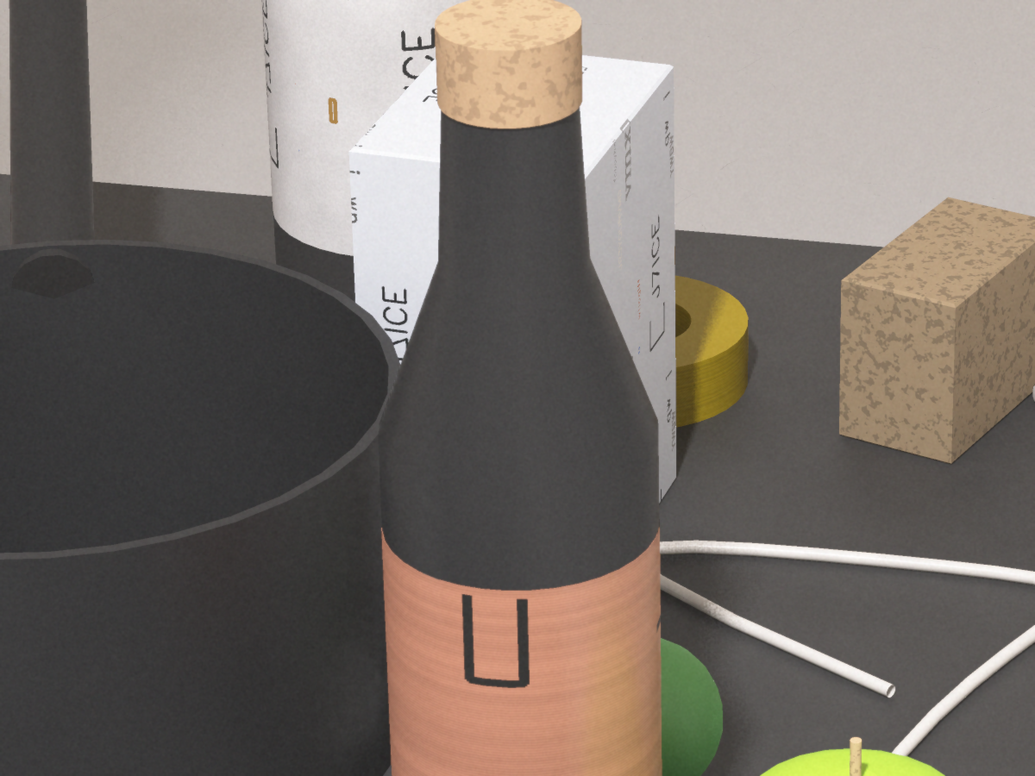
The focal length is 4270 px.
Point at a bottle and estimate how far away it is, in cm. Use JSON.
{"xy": [518, 443], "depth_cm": 88.5}
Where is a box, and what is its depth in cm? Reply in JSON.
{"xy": [939, 331], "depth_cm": 117.0}
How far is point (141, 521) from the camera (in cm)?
113.6
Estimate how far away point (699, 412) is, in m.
1.212
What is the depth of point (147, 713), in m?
0.979
